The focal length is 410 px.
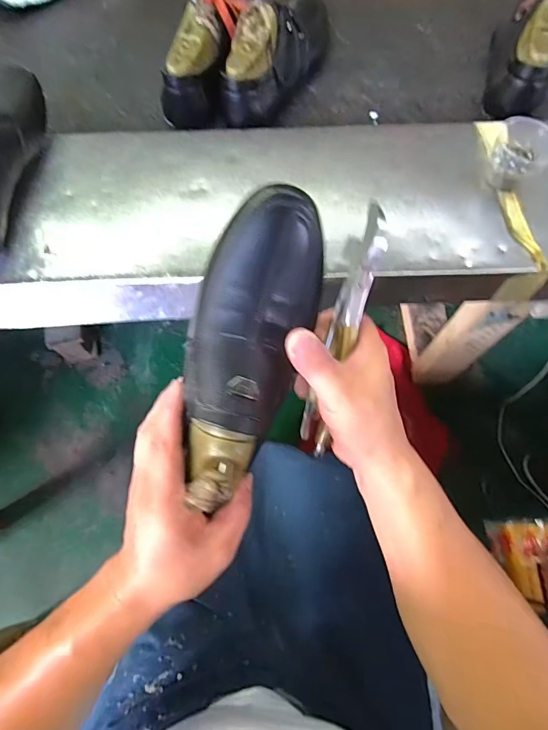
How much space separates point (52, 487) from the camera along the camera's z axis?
101.2 centimetres

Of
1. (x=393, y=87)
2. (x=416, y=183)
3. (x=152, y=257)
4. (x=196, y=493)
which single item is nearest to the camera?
(x=196, y=493)

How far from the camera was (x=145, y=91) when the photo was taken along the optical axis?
0.594 meters

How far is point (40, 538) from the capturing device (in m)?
1.031

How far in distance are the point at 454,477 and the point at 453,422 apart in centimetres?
14.3

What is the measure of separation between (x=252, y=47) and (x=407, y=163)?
23.6 centimetres

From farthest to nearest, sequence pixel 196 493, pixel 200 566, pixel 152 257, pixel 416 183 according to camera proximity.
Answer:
pixel 416 183
pixel 152 257
pixel 200 566
pixel 196 493

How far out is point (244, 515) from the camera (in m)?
0.296

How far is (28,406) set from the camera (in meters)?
1.038

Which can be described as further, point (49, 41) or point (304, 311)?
point (49, 41)

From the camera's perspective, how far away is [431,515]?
0.281 meters

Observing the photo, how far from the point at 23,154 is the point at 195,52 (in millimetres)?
242

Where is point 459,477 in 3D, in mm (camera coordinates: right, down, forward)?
(474, 290, 1049)

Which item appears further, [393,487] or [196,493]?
[393,487]

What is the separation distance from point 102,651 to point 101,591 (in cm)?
3.8

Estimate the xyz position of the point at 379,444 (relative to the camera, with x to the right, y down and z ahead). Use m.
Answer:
(0.073, 0.056, 0.286)

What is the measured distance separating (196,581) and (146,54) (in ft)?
2.353

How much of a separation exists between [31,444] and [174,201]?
83.2 centimetres

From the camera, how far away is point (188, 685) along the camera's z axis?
1.316 feet

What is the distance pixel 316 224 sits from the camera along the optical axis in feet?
0.907

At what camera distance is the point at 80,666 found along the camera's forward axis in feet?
0.886

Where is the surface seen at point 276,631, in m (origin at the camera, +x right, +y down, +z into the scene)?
(0.003, 0.306, 0.459)

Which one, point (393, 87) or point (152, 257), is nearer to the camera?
point (152, 257)
